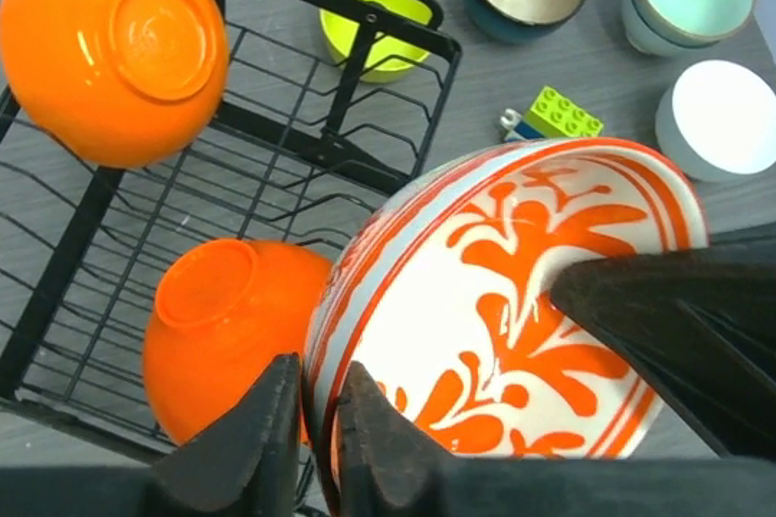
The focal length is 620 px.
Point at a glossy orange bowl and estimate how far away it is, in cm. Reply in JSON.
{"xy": [111, 22], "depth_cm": 27.2}
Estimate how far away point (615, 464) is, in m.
0.034
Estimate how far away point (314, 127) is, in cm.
58.9
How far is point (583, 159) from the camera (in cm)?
14.7
